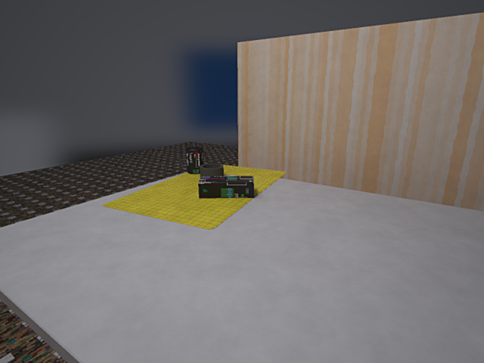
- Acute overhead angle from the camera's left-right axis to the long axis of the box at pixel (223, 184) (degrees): 0
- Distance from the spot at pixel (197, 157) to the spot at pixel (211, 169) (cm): 12
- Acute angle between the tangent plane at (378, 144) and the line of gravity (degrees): 0
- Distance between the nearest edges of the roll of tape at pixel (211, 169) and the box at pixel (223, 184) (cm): 14
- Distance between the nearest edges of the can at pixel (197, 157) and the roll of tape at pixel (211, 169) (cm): 3
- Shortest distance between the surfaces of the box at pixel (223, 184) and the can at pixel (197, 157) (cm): 24
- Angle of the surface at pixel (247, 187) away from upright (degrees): 0
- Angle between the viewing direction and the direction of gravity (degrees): 74
